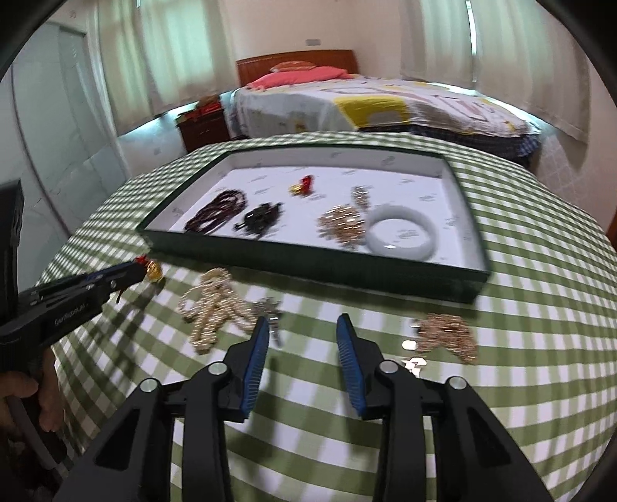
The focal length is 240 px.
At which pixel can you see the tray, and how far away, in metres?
(309, 263), 0.164 metres

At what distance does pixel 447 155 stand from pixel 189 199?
1.335ft

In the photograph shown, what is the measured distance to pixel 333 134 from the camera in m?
0.465

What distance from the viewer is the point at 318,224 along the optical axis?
224 millimetres

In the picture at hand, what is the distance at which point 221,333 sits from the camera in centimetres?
15.6

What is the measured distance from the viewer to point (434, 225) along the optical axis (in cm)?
18.8

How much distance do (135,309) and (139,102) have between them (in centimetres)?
248.7

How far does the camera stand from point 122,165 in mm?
1841

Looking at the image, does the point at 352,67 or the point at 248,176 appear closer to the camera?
the point at 248,176

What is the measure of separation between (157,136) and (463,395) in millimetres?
2773

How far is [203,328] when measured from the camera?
0.508 ft

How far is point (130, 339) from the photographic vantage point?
6.24 inches

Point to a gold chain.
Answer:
[447,334]

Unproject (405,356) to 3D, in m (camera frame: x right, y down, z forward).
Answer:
(0.064, 0.055, 0.126)

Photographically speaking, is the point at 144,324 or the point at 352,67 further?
the point at 352,67

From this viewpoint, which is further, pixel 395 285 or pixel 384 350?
pixel 395 285

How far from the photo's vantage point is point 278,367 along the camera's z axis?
13.5 centimetres

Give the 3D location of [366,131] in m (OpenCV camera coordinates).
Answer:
(0.168, -0.343, 0.518)

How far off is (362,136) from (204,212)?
389mm
